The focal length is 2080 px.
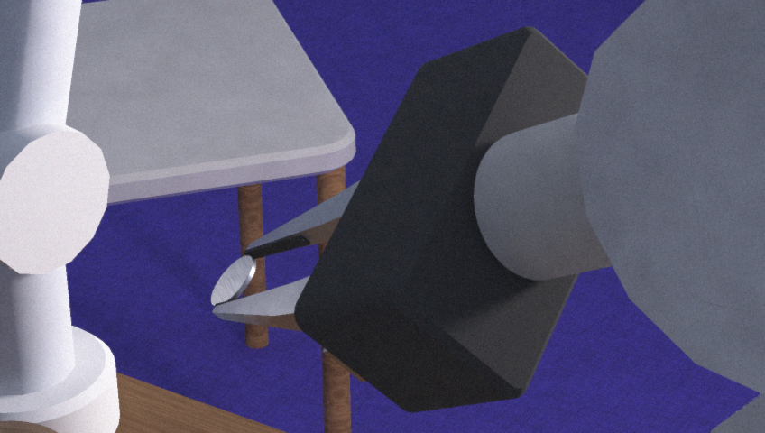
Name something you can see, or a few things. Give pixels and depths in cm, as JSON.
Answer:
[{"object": "coin", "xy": [234, 280], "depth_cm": 80.3}]

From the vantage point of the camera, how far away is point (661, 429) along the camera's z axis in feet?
7.684

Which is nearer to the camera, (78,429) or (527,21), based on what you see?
(78,429)

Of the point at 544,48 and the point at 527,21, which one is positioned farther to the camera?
the point at 527,21

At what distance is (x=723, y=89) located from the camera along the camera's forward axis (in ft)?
1.642

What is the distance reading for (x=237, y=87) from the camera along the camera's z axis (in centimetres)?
206.9

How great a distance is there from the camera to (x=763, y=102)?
493 mm

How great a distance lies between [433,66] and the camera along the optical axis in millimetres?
709

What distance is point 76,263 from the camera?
2683 mm

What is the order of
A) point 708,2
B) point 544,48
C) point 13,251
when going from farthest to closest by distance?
point 13,251 > point 544,48 > point 708,2

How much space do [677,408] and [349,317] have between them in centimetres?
177.5

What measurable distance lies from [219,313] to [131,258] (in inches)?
75.66

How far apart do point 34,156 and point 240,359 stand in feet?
5.378

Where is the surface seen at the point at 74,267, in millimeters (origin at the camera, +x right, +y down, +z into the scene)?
(-396, 66, 2675)

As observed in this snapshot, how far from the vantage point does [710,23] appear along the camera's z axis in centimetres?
49.6

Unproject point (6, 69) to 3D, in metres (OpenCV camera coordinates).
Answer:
(-0.153, -0.060, 0.850)

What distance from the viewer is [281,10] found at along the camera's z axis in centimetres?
339.4

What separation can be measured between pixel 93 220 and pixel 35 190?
38mm
